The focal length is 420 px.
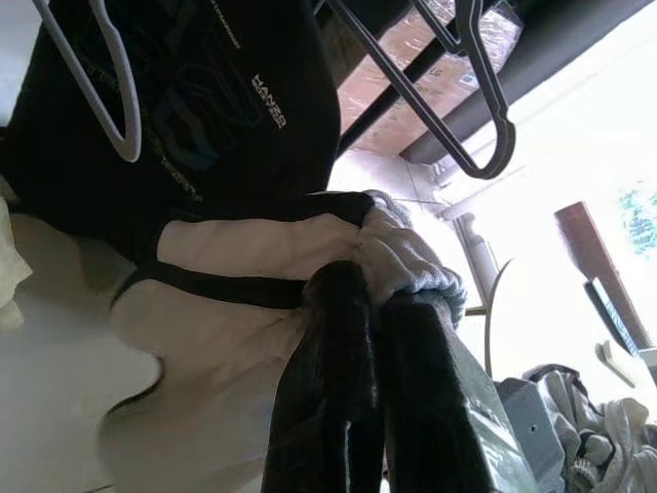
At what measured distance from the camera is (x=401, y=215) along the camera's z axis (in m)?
0.114

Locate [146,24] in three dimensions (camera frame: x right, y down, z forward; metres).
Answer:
(-0.173, -0.207, 0.381)

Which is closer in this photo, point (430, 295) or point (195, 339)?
point (430, 295)

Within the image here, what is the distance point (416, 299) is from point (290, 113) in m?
0.299

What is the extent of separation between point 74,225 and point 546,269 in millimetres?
901

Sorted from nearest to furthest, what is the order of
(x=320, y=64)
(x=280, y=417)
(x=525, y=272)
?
(x=280, y=417), (x=320, y=64), (x=525, y=272)

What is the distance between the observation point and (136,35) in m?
0.396

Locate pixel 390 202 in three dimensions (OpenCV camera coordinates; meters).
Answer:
(0.017, -0.013, 0.120)

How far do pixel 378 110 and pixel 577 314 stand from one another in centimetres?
60.7

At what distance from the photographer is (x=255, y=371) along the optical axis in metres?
0.123

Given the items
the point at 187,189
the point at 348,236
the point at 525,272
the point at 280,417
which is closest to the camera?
the point at 280,417

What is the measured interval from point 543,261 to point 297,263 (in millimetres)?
816

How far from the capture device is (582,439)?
1.827 feet

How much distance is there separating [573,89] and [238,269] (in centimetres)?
141.4

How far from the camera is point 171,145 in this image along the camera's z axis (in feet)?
1.515

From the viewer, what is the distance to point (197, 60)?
0.375 metres

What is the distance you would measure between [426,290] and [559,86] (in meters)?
1.423

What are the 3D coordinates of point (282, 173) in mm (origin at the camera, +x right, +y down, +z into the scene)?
(-46, -69, 384)

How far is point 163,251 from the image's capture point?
156 mm

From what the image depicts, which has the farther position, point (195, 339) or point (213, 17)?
point (213, 17)

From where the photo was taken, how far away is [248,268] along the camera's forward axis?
0.128m

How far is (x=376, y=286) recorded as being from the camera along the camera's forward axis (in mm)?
82

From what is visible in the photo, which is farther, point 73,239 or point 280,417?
point 73,239
